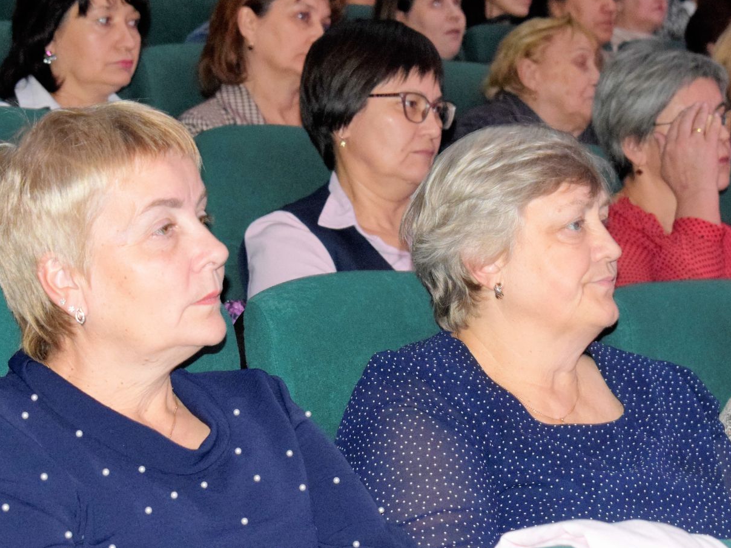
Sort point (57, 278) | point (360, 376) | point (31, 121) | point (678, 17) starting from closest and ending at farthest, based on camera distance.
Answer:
point (57, 278) < point (360, 376) < point (31, 121) < point (678, 17)

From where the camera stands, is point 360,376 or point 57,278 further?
point 360,376

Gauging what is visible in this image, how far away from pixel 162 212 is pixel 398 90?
1170 mm

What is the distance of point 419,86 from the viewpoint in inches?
101

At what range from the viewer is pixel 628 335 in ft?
6.85

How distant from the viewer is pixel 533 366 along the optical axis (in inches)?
71.4

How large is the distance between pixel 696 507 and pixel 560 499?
22 centimetres

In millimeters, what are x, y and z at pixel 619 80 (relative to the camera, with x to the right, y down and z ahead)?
(616, -467, 2960)

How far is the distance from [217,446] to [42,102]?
1.72 m

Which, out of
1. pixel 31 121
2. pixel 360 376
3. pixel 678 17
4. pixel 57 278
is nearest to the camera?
pixel 57 278

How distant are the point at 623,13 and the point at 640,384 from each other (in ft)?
10.8

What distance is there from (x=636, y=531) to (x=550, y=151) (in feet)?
2.41

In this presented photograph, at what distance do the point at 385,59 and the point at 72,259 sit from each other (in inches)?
49.4

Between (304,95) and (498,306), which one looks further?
(304,95)

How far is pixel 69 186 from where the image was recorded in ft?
4.79

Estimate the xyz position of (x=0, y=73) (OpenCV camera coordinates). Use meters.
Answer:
(-0.89, -0.49, 3.01)

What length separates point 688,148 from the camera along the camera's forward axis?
2.72 meters

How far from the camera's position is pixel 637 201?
288 cm

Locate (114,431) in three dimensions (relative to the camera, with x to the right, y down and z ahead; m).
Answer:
(-0.29, 0.18, 1.43)

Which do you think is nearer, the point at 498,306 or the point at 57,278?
the point at 57,278

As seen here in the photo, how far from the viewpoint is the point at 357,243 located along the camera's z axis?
2.41 metres

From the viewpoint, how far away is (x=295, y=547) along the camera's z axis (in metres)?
1.47

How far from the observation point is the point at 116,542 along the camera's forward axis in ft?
4.46
